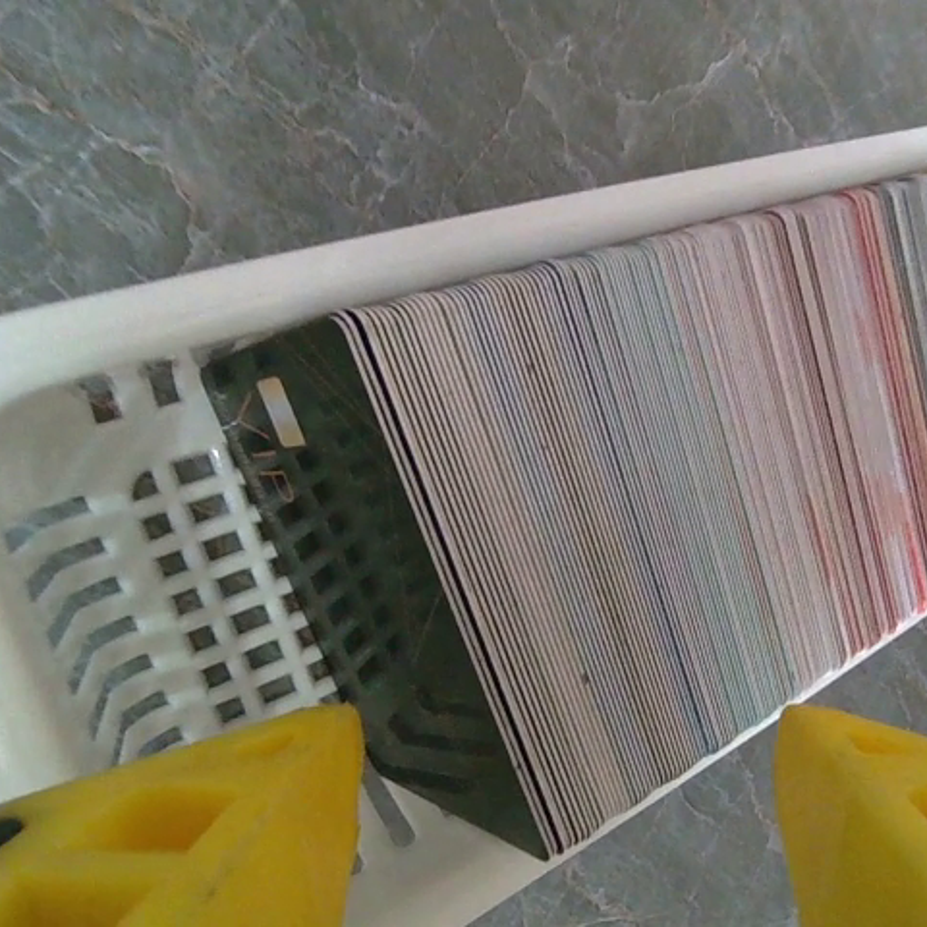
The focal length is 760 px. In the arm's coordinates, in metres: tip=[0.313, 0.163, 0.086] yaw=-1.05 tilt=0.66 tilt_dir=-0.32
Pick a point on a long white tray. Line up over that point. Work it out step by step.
Long white tray: at (120, 348)
Spot straight below the gripper: (519, 704)
Offset right in the picture ~ -0.048 m
Offset up in the picture ~ 0.048 m
Picture right, in the arm's axes = (cos(yaw), sin(yaw)) = (cos(-1.05), sin(-1.05)) = (0.498, -0.867)
Picture up, in the arm's axes = (-sin(yaw), cos(yaw)) = (0.867, 0.498)
Move = offset right * picture right + offset up * picture up = -0.048 * (0.498, -0.867) + 0.048 * (0.867, 0.498) = (0.018, 0.066) m
Goal = tip + move = (0.313, 0.163) + (0.018, 0.066) = (0.331, 0.229) m
Length of the move = sqrt(0.018**2 + 0.066**2) = 0.068 m
Already lined up (within 0.02 m)? 0.068 >= 0.02, so no
